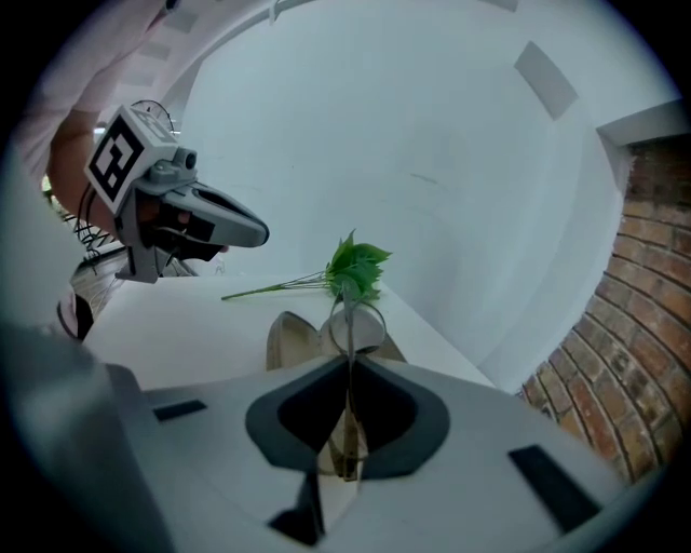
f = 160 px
Input: How far from the camera would you say the surface at [226, 365] is, in centimeters?
Output: It's roughly 15.5 centimeters from the lens.
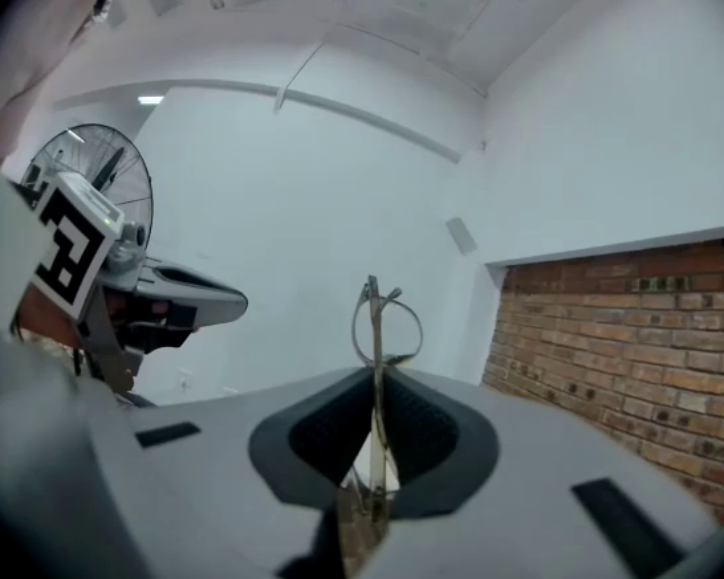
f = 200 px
Input: How far from the camera would you say the surface at [424, 167] is, in centimeters?
Output: It's roughly 109.0 centimeters from the lens.
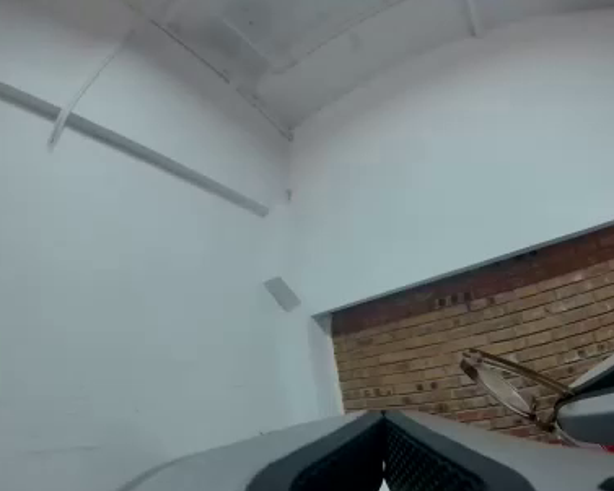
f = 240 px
Input: How far from the camera would you say the surface at [179, 119] is, in centimeters?
Output: It's roughly 139.2 centimeters from the lens.
